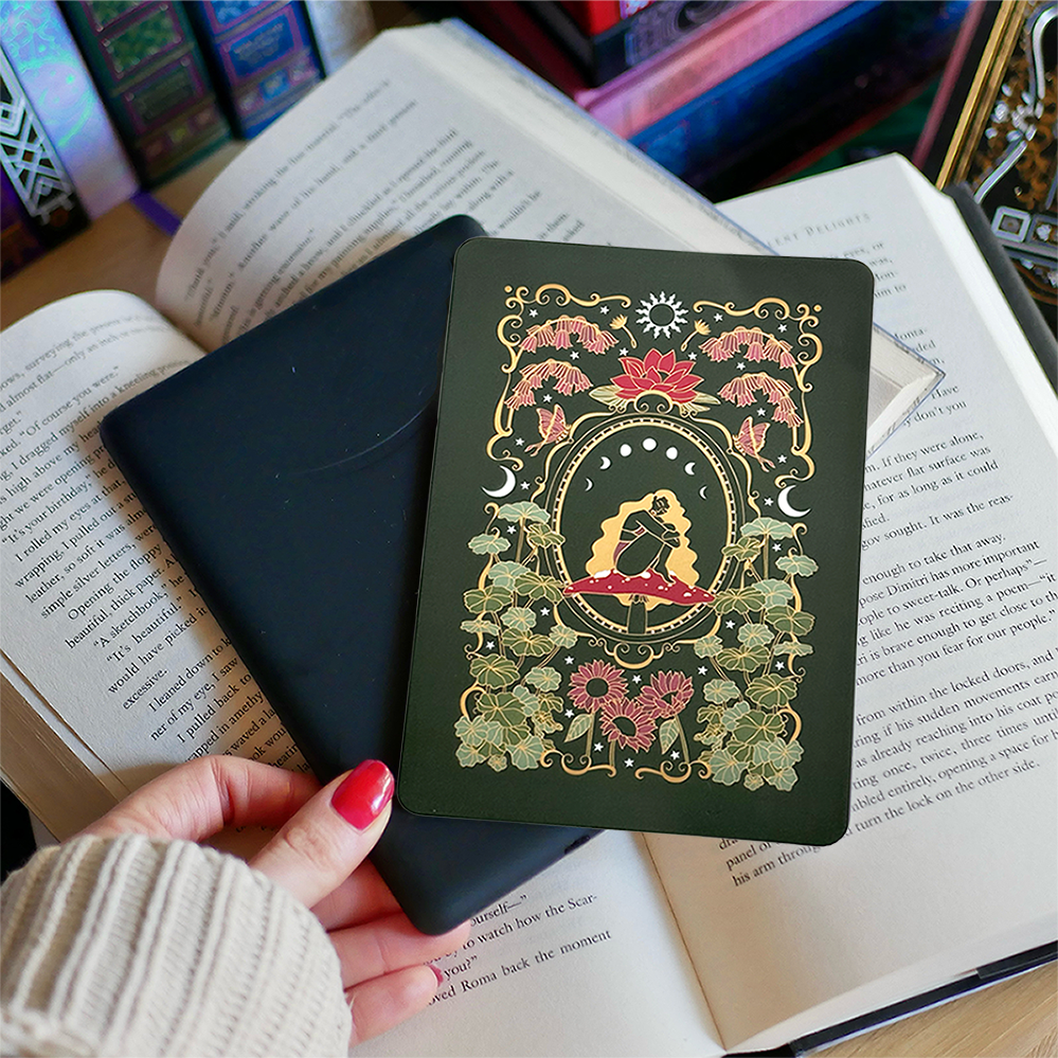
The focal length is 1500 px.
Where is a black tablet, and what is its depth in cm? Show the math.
Position in the image: (328, 535)
Endpoints: (275, 318), (429, 932)
Size in the image = sqrt((429 - 275)^2 + (932 - 318)^2) = 633 px
Physical size: about 18.0 cm
Distance = focal length * physical size / size in the image = 1500 * 18.0 / 633 = 42.7 cm
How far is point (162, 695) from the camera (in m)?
0.423
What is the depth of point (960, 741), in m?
0.427
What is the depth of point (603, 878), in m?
0.428
